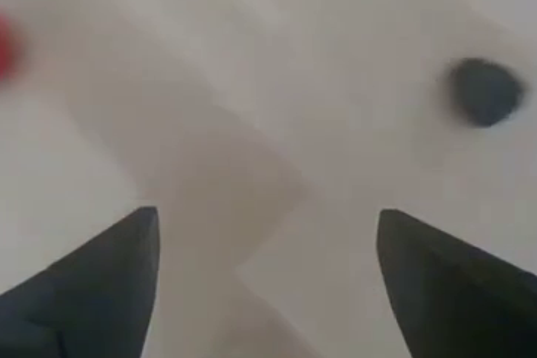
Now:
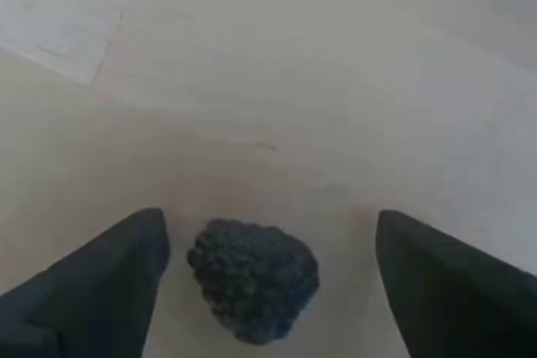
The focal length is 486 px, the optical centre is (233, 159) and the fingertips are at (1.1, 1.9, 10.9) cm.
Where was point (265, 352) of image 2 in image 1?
[477, 141]
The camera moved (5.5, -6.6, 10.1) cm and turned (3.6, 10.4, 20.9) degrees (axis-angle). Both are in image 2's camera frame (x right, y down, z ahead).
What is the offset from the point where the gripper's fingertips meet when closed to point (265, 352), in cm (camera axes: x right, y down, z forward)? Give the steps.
Match in image 1: (477, 141)
Lens distortion: small
Corrected for the turn = (477, 141) rotated by (-3.6, -10.4, -20.9) degrees = (360, 107)
Parallax in y = 107 - 352 = -245 px
Pixels from centre = 107 - 159 = -52 px
Depth = (focal length · move down - pixels from centre · move ahead) / parallax = (486 · (-6.6) - (-52) · 10.1) / (-245) = (-3207.6 - (-525.2)) / (-245) = -2682.4 / (-245) = 10.9 cm
Right of the camera = (x - centre x) · depth / focal length = (265 - 233) · 10.9 / 486 = 0.7 cm
Down from the camera = (y - centre y) · depth / focal length = (352 - 159) · 10.9 / 486 = 4.3 cm
From the fingertips = (right, down, depth) - fingertips = (0.7, 4.3, 10.9) - (1.1, 1.9, 10.9) = (-0.4, 2.4, 0.0) cm
Between the fingers? no
